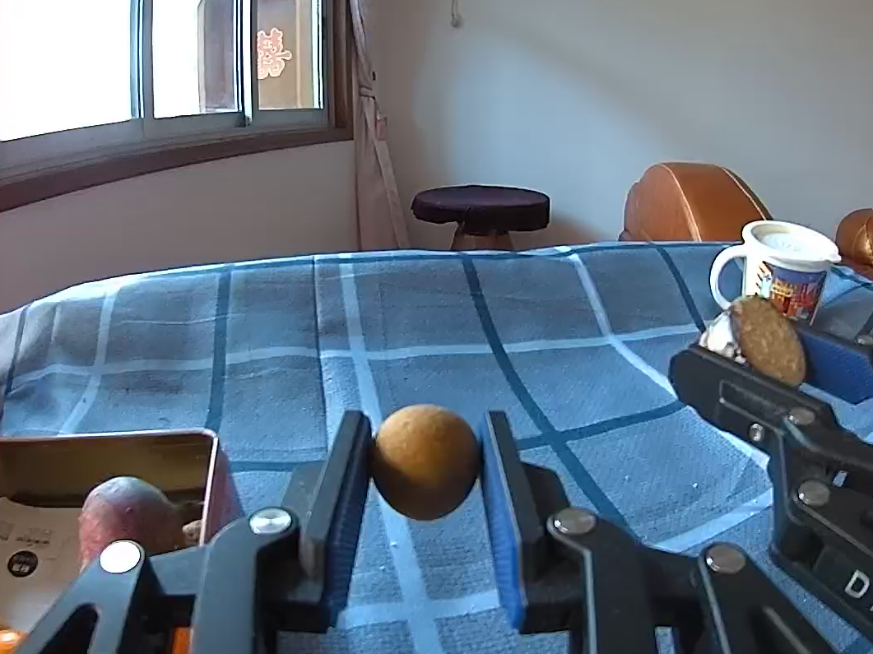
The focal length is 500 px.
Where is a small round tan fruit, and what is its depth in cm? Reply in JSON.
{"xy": [425, 463], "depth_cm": 10.4}
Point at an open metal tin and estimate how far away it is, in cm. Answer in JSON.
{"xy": [109, 445], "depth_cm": 20.5}
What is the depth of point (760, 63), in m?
1.86
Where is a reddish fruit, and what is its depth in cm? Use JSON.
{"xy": [125, 517], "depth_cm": 15.8}
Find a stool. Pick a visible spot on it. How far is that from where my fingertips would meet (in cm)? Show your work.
Where the fingertips would meet: pixel (422, 430), depth ~ 13.1 cm
Stool: pixel (480, 211), depth ~ 204.5 cm
Forward = object depth - fingertip depth = 204.5 - 13.1 = 191.4 cm
Right of the fingertips ~ 23.8 cm
Down from the fingertips ~ -39.4 cm
Total distance = sqrt(forward**2 + right**2 + down**2) = sqrt(191.4**2 + 23.8**2 + (-39.4)**2) = 196.9 cm
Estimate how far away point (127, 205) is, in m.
1.17
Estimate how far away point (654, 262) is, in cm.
45.7
